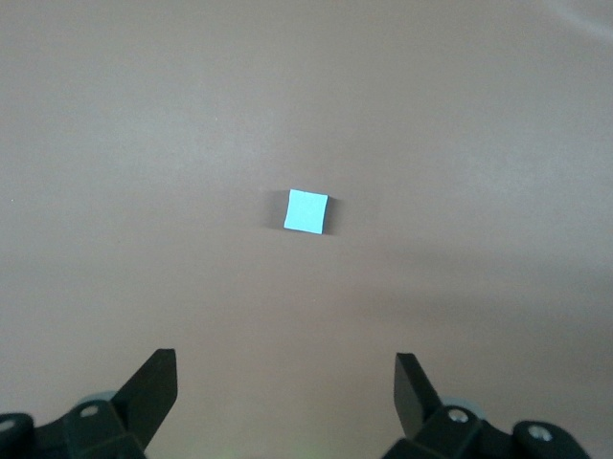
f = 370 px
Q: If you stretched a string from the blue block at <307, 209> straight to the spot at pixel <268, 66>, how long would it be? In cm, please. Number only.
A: 25.2
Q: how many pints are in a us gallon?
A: 8 pints
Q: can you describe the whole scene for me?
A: the camera looks down at a smooth, plain greyish-beige surface with a single light blue block on it. the block casts soft shadows to either side. two black gripper fingers with visible screws poke in from the bottom left and bottom right.
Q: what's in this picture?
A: a small light blue block sits on a plain greyish-beige surface, with two black gripper fingers at the bottom of the view.
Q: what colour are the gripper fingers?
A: black
